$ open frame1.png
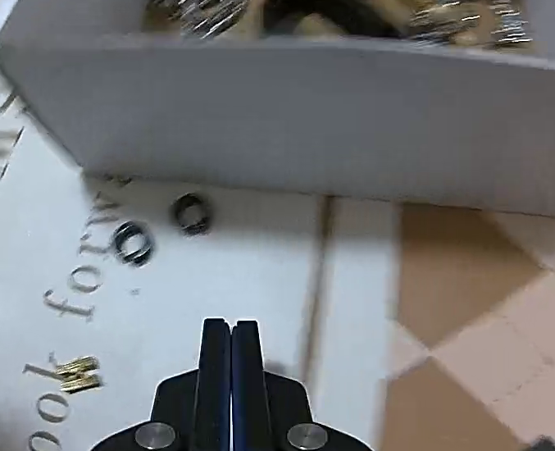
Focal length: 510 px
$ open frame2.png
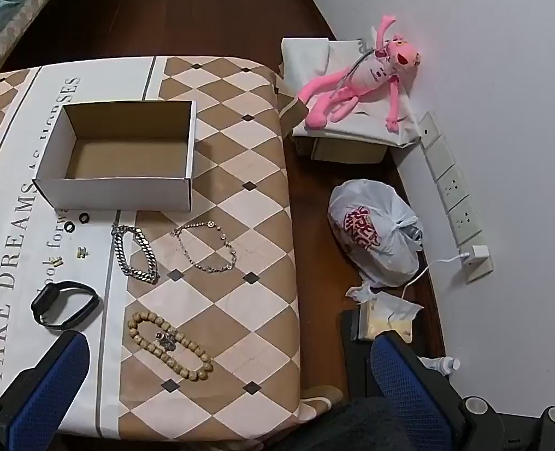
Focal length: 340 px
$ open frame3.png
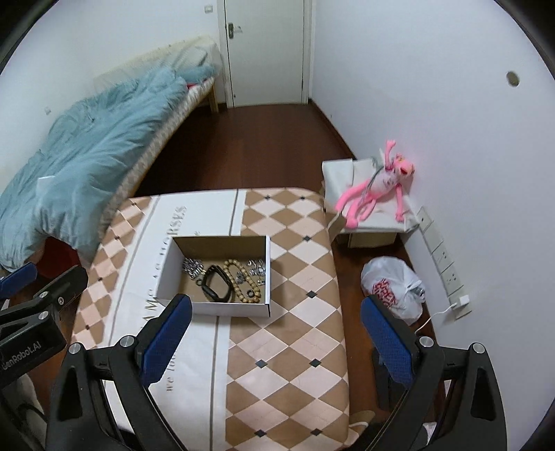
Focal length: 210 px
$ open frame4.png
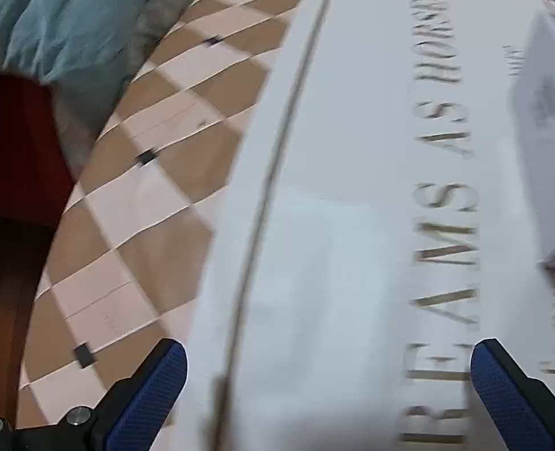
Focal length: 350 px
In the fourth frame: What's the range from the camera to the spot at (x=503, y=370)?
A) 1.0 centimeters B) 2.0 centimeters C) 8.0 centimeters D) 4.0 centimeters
C
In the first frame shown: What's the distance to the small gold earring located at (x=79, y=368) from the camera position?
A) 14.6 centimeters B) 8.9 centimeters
A
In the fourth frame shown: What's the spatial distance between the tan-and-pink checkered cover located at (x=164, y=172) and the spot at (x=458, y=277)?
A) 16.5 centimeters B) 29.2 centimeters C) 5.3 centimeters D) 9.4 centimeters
A
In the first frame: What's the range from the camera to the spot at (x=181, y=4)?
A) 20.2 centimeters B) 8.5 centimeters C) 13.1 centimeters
A
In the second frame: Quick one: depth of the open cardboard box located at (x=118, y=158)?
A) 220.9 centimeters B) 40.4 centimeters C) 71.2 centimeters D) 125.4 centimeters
B
